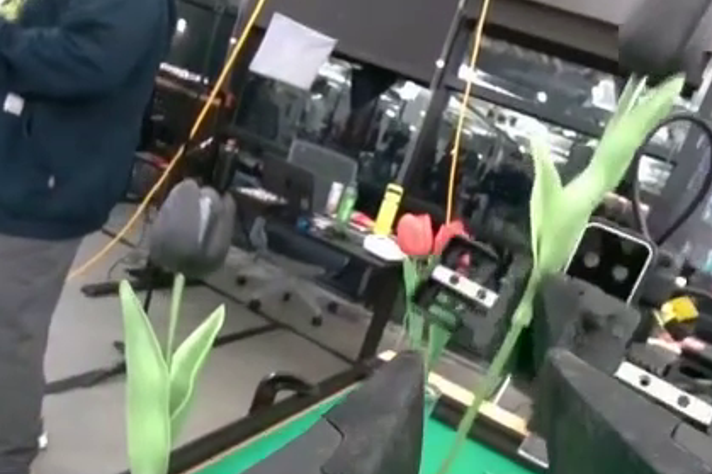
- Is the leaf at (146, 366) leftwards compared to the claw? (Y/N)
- Y
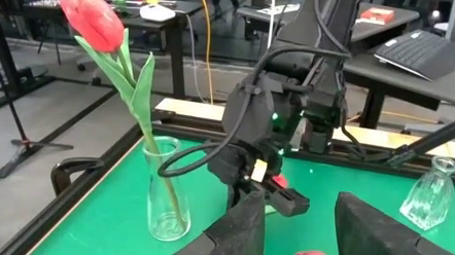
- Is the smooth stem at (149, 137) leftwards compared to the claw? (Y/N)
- Y
